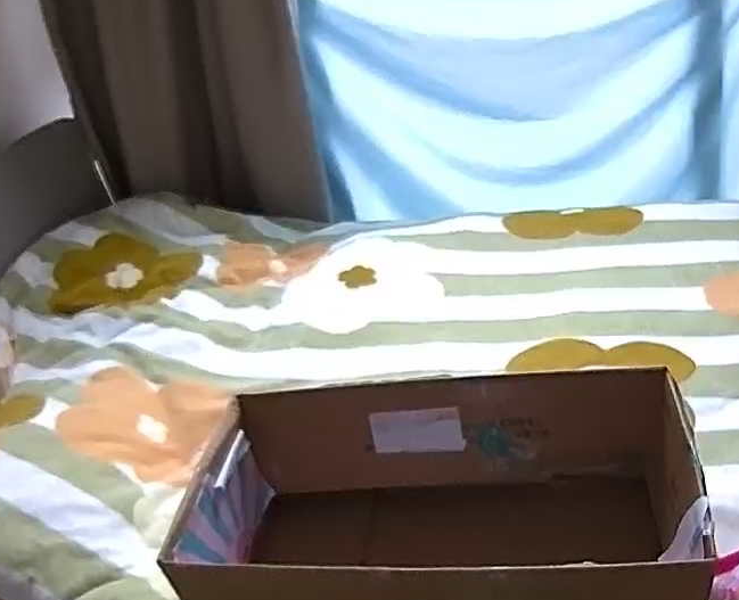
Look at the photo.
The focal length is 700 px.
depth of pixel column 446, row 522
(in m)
The depth is 0.489 meters.
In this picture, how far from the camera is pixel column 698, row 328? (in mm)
About 965 millimeters from the camera.
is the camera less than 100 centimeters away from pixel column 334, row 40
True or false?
false
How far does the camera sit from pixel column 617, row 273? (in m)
1.129 meters or so.
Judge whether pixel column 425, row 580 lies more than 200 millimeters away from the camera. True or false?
true
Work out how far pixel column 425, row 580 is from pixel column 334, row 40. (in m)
Approximately 1.480 meters.
